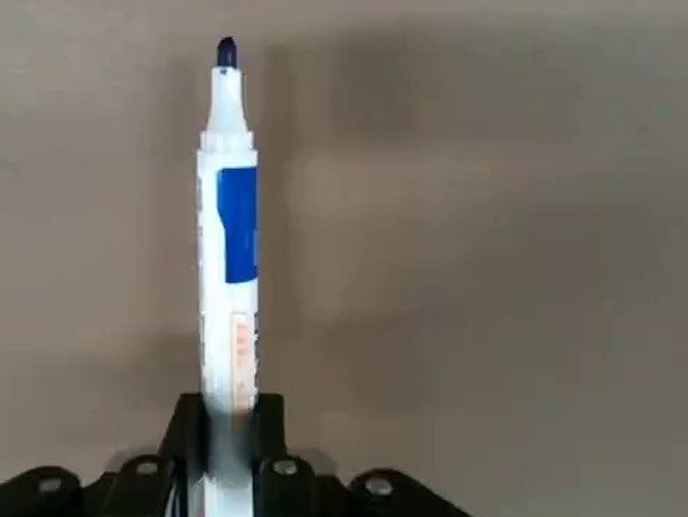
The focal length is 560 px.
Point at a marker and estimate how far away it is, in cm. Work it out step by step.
Location: (226, 157)
Edges: (199, 296), (255, 296)
Span in pixels = 255 - 199 = 56 px
Physical span ≈ 1.3 cm
Depth = focal length * physical span / span in pixels = 560 * 1.3 / 56 = 13.0 cm
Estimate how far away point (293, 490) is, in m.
0.10
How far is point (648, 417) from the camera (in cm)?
18.7
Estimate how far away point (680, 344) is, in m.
0.18
